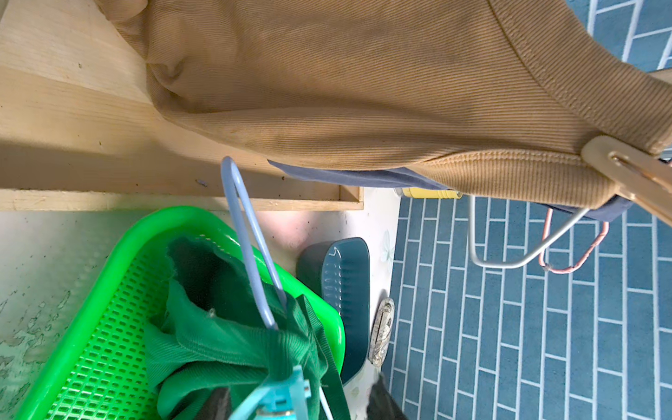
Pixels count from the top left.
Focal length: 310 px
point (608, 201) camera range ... 18 cm
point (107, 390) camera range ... 29 cm
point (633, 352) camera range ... 70 cm
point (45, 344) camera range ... 25 cm
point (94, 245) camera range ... 28 cm
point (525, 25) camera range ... 18 cm
